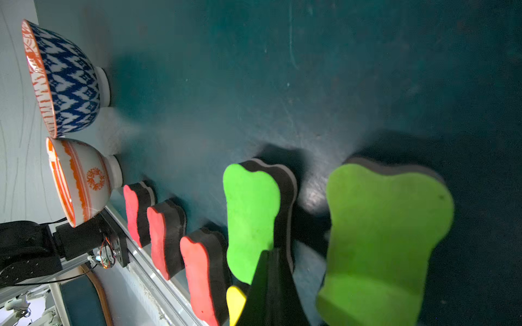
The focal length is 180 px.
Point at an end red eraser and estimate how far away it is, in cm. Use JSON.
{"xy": [165, 214], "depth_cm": 17.0}
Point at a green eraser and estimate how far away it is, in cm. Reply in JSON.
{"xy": [390, 205], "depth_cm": 5.8}
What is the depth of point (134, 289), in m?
0.339
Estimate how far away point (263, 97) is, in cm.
10.4
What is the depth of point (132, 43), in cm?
18.2
